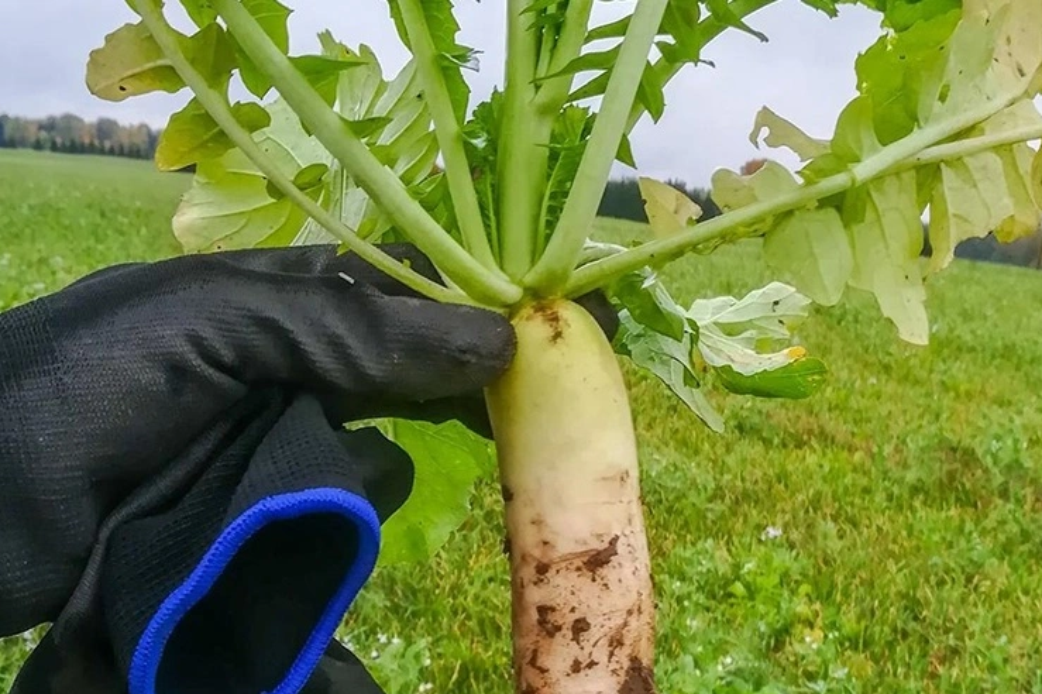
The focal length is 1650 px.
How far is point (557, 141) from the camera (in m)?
0.56
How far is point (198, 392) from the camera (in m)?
0.46
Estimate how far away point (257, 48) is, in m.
0.49
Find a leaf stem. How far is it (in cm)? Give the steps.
Position in the image: (800, 196)
Endpoints: (563, 291), (1014, 102)
Size in the image = √((1014 - 563)² + (291 - 102)²) = 489 px
Real size ≈ 15.1 cm
Depth = focal length × real size / size in the image = 1650 × 15.1 / 489 = 51.0 cm
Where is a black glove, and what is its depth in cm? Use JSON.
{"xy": [140, 394], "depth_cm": 45.7}
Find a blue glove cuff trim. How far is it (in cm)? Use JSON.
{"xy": [205, 583], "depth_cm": 41.5}
